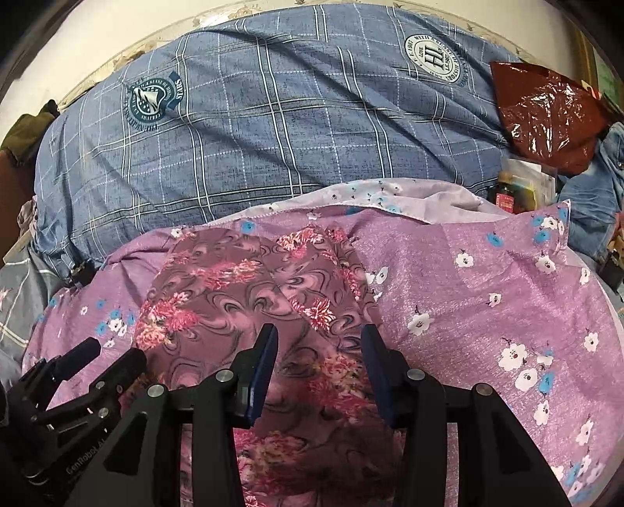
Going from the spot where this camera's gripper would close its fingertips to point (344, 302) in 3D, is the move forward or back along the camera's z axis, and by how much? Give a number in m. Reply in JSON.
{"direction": "forward", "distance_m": 0.058}

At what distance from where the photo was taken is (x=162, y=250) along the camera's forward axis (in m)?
0.327

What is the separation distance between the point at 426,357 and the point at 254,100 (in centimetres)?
41.2

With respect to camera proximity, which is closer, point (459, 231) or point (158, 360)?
point (158, 360)

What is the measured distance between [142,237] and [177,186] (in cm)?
10.5

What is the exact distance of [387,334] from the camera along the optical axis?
0.191 metres

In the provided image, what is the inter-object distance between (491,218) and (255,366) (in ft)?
1.180

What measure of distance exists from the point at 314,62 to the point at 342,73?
4.9 centimetres

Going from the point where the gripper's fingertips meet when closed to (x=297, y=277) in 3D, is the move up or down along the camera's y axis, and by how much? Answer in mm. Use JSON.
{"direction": "up", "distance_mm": 27}

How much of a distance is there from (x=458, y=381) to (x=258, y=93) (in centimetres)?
44.6

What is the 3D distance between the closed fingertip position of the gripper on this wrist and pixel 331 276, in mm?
82

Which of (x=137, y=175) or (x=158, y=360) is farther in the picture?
(x=137, y=175)

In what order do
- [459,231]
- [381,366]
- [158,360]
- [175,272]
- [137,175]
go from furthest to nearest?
[137,175] → [459,231] → [175,272] → [158,360] → [381,366]

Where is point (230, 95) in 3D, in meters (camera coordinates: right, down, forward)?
(-0.139, -0.279, 0.303)

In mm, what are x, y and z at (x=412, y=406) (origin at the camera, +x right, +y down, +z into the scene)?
(32, 46, 64)

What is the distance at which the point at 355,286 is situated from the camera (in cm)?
23.5

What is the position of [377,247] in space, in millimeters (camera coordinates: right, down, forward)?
(72, -22, 271)

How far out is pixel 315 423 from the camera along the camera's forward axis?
0.379ft

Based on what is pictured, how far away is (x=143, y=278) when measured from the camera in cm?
29.6

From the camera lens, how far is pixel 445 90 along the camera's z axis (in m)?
0.305

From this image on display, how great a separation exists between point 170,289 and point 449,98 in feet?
1.682

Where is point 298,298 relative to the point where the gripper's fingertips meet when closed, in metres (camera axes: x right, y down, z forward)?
(-0.014, -0.011, 0.058)

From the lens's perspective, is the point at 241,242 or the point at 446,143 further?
the point at 446,143

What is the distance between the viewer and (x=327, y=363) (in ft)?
0.479

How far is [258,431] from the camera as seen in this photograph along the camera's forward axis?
111mm

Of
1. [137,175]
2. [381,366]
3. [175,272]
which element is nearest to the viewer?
[381,366]

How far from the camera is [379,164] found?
0.356 meters
